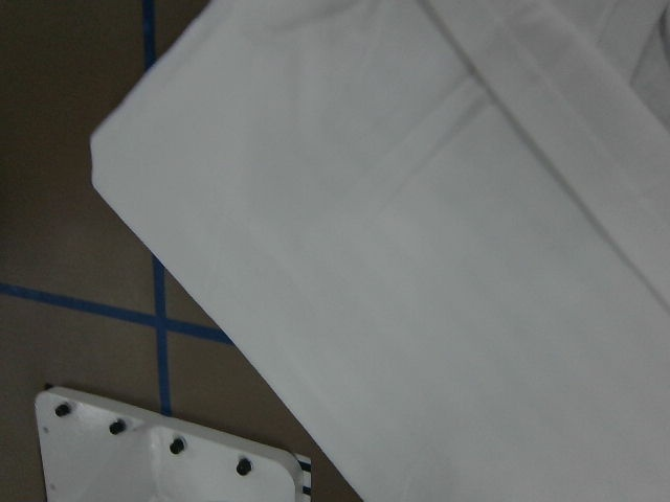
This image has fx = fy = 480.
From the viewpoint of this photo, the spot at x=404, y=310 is 30.5 centimetres away.
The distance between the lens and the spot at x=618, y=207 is 25.3 centimetres.
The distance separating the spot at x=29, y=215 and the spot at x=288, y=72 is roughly 26.2 centimetres.
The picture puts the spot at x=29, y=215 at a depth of 40.3 centimetres.
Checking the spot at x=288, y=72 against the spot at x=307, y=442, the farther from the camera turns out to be the spot at x=307, y=442.
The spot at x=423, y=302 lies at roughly 30.0 centimetres from the camera.
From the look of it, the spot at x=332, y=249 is 31.3 centimetres from the camera.
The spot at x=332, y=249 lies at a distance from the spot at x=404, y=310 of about 6.0 centimetres.
